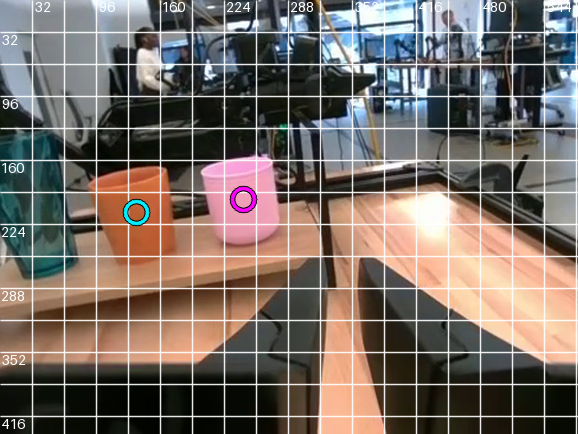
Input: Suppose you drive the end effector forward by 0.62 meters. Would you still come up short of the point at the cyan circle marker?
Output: Nope
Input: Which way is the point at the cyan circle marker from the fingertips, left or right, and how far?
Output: 0.200 meters to the left
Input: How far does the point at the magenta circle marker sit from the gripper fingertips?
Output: Around 0.381 meters
